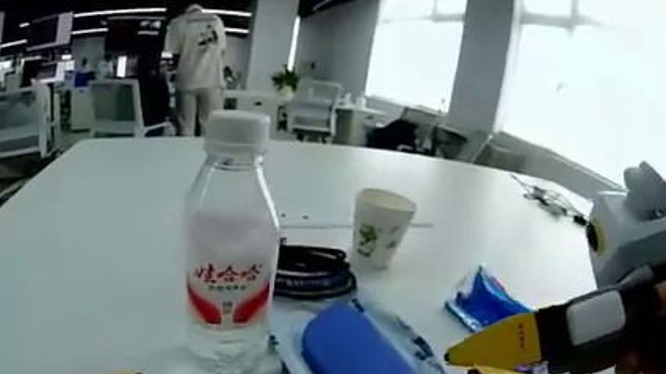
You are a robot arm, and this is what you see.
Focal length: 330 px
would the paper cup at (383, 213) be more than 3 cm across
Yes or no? Yes.
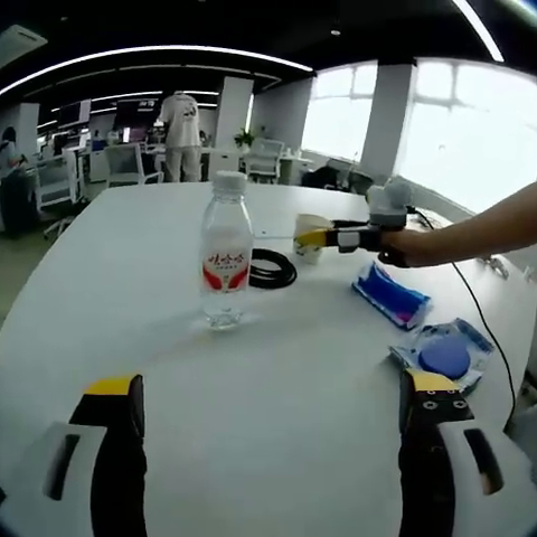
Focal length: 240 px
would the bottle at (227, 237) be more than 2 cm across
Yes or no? Yes.
